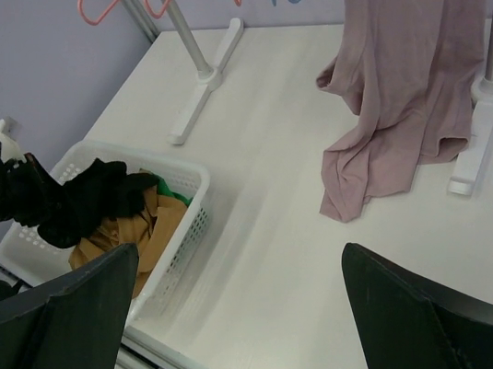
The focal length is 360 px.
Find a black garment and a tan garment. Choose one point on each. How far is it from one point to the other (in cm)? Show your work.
Black garment: pixel (103, 191), depth ≈ 52.8 cm
Tan garment: pixel (150, 228), depth ≈ 52.6 cm
Difference in the image plane ≈ 8.8 cm
Depth difference = 52.8 − 52.6 = 0.2 cm
Total distance = √(difference in the image plane² + depth difference²) = √(8.8² + 0.2²) = 8.8 cm
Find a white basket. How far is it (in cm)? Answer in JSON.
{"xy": [38, 262], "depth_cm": 64.5}
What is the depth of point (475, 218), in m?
0.460
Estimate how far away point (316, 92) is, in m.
0.674
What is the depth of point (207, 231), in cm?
60.5
